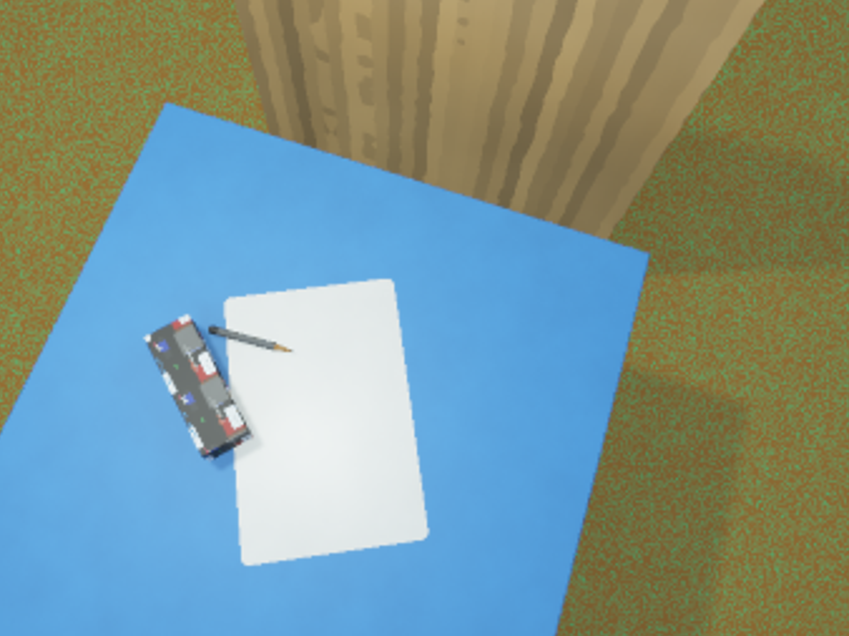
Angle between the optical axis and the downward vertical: 16°
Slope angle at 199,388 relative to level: 0°
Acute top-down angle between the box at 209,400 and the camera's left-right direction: 60°
